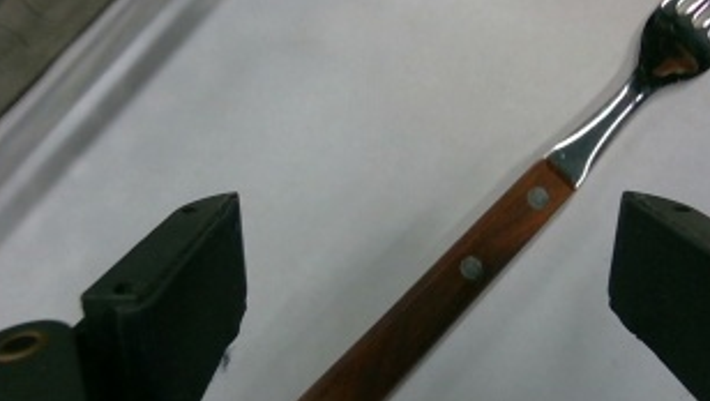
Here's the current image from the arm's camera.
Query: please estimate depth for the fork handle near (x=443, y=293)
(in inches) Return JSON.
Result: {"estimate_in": 5.4}
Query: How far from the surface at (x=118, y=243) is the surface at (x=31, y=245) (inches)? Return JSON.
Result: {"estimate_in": 1.0}
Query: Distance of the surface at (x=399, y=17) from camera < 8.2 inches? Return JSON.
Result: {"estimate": true}
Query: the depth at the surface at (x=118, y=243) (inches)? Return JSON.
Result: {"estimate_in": 6.0}
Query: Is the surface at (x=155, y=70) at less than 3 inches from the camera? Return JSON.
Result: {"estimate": false}
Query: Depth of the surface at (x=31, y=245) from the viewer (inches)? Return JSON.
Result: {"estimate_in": 6.1}
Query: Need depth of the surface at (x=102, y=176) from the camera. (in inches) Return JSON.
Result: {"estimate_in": 6.1}
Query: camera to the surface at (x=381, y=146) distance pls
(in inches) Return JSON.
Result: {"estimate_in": 5.9}
